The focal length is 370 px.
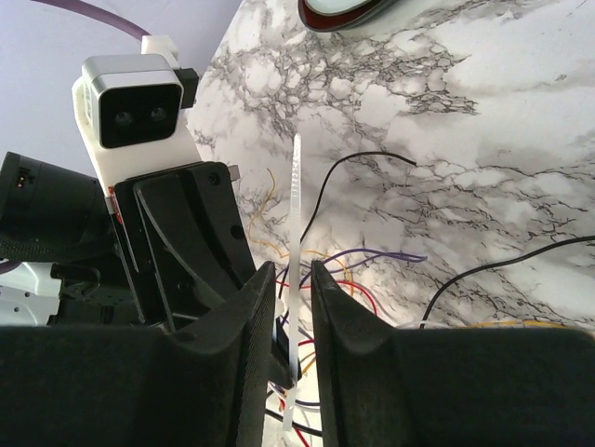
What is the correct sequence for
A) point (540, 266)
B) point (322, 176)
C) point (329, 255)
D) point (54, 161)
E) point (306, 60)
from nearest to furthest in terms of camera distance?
point (540, 266), point (329, 255), point (322, 176), point (306, 60), point (54, 161)

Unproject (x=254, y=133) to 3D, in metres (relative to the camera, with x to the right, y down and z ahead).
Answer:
(-0.062, -0.125, 0.498)

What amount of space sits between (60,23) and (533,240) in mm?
723

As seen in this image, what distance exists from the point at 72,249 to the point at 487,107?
318 millimetres

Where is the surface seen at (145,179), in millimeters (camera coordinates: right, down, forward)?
(-78, -23, 185)

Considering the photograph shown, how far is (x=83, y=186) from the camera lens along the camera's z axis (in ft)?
0.78

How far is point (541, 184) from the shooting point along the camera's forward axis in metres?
0.24

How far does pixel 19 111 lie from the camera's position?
607 millimetres

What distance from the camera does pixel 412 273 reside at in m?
0.28

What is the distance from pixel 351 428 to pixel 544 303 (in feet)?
0.70

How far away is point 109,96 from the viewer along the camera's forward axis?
0.16 metres

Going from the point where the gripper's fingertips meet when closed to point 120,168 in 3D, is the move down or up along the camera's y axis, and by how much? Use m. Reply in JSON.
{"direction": "up", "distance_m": 0.049}

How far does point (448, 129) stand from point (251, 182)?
253 millimetres

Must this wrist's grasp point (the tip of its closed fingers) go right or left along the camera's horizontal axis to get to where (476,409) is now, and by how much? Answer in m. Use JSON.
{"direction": "right", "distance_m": 0.020}

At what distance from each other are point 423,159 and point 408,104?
0.06 meters

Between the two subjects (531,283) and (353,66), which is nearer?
(531,283)

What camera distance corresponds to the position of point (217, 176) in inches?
8.09

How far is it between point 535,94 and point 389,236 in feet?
0.48

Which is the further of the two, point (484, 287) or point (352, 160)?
point (352, 160)

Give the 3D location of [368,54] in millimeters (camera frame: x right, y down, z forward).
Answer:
(74, -182, 388)

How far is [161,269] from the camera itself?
196 millimetres

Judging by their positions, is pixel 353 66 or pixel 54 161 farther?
pixel 54 161

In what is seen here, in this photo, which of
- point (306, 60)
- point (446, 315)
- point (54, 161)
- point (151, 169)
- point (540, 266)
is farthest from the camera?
point (54, 161)

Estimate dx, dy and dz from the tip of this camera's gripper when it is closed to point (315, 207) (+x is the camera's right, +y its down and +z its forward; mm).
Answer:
(22, -37, 228)

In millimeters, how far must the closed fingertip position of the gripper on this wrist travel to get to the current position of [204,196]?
73

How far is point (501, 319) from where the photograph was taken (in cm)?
23.1

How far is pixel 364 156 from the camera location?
0.35 metres
